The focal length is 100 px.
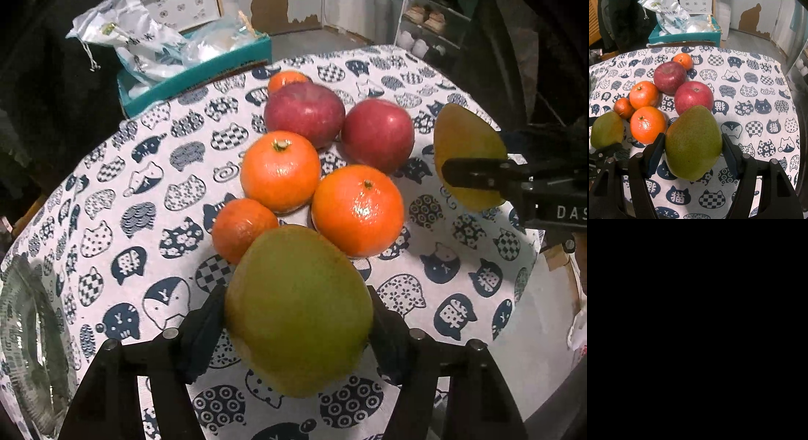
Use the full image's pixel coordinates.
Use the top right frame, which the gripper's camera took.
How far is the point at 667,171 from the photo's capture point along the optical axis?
147 millimetres

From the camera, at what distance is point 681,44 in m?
0.42

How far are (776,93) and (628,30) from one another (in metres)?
0.79

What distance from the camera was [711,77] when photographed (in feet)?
0.79

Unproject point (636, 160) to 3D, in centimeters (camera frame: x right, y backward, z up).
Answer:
(-4.8, -6.3, -4.0)

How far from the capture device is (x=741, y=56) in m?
0.25

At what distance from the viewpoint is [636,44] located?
55.3 cm

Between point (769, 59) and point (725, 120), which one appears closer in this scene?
point (725, 120)

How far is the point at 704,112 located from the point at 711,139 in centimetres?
2.8

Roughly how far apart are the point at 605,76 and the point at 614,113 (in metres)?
0.22

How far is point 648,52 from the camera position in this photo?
0.27 metres

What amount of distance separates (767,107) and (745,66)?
12.3 cm

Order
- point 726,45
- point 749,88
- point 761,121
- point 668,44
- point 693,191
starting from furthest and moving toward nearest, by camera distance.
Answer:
point 726,45 > point 668,44 > point 749,88 > point 761,121 > point 693,191

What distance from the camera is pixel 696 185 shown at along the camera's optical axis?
13.5cm

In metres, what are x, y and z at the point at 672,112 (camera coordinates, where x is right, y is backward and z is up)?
(-0.054, -0.209, -0.006)

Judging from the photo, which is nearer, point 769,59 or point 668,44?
point 769,59

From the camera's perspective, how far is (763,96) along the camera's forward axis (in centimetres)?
20.3
